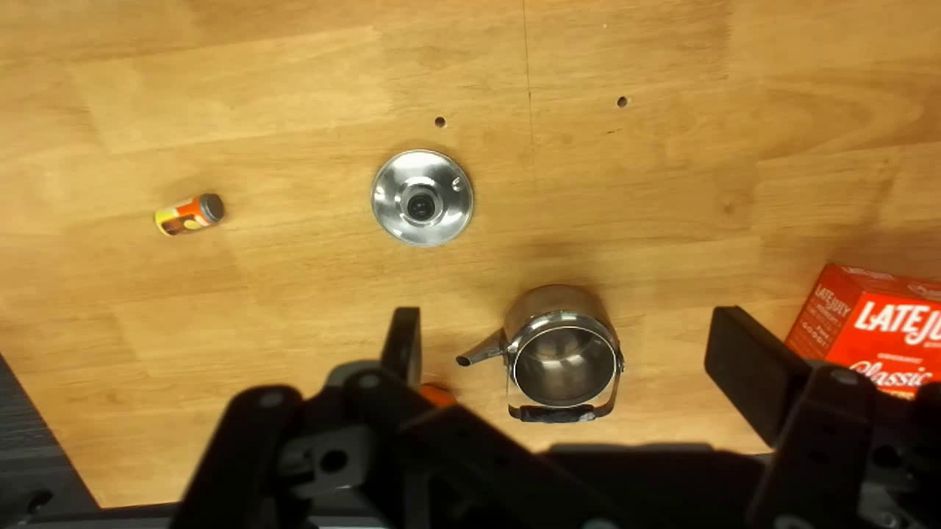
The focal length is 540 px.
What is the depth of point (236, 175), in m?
0.504
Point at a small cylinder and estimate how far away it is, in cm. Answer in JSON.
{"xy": [189, 214], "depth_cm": 49.2}
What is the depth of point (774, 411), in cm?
13.0
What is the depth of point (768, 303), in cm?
56.3
